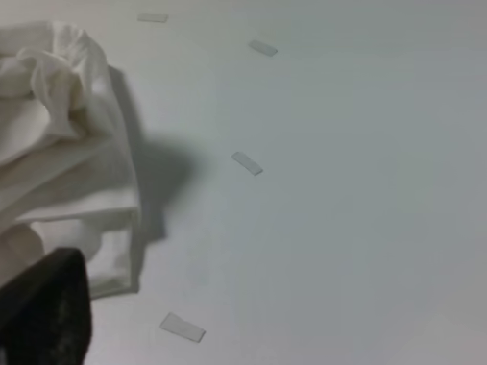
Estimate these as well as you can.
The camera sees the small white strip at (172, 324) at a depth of 0.331 m.
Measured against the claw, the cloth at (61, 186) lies left.
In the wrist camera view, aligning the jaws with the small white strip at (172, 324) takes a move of 0.070 m to the left and 0.149 m down.
